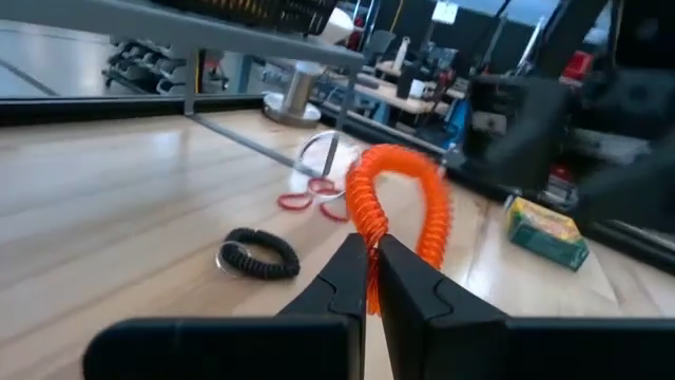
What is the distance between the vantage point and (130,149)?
1.042 feet

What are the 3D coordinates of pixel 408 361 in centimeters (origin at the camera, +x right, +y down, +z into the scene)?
(1.4, 3.4, 6.9)

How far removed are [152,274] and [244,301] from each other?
0.176ft

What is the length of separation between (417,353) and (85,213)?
23.9 centimetres

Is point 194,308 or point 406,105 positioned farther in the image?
point 406,105

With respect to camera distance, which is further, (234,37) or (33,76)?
(33,76)

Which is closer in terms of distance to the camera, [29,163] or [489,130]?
[489,130]

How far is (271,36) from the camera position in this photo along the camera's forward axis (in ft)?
0.665

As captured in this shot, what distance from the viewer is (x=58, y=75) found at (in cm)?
287.1

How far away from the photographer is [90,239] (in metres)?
0.202

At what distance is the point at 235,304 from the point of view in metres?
0.190

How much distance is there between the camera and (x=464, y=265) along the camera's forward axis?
305 millimetres

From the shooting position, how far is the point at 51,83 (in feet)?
8.699

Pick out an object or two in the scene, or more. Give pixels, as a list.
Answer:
- black coiled band [258, 257]
- orange coiled band [399, 201]
- thin red band [324, 191]

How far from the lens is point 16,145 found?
268 millimetres

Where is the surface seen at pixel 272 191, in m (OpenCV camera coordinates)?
(-0.065, -0.001, 0.326)

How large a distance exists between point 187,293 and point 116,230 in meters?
0.072

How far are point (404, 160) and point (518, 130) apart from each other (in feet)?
0.225
